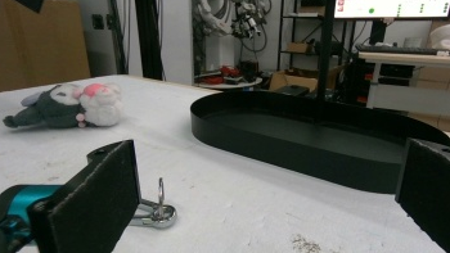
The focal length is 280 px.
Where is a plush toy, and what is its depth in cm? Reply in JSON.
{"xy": [70, 105], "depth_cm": 34.4}
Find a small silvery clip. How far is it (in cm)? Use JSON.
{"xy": [158, 218], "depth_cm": 18.9}
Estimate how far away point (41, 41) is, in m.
1.685
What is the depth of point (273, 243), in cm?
17.8
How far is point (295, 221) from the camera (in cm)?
19.7
